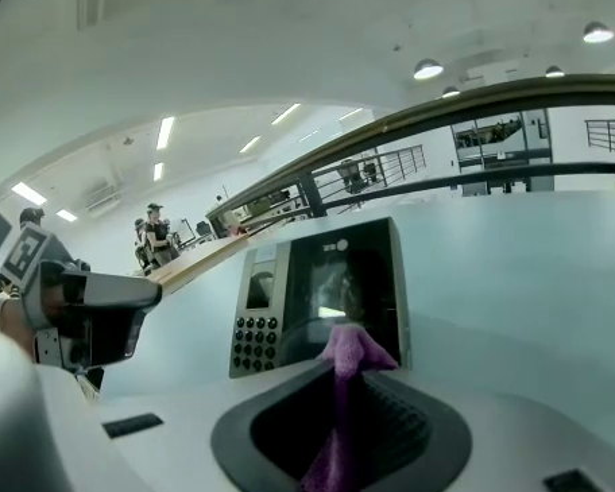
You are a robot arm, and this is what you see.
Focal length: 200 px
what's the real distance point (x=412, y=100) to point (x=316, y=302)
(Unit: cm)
About 667.4 cm
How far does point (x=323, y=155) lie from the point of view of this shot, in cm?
About 78.8 cm
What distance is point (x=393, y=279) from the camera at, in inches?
About 4.8 in
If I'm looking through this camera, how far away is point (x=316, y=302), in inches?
About 5.8 in
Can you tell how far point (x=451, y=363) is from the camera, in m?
About 0.114 m
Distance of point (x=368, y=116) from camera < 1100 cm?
Yes
